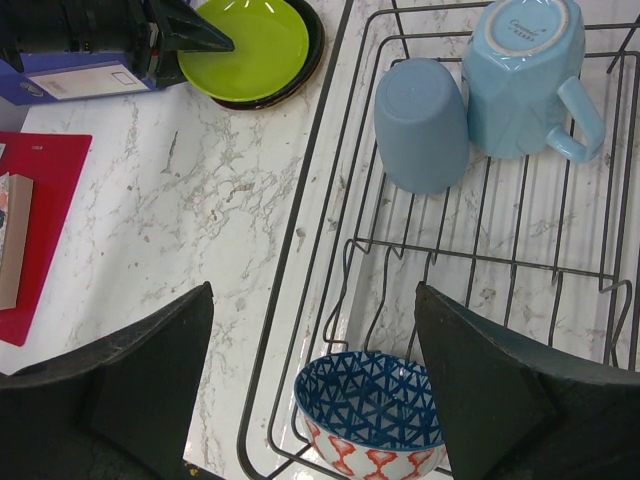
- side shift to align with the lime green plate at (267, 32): 5.6 centimetres left
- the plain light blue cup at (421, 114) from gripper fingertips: 16.9 centimetres
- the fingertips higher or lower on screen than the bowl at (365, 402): higher
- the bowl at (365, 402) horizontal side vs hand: right
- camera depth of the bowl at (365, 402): 31.8 centimetres
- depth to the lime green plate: 46.8 centimetres
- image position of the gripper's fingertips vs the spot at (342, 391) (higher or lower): higher
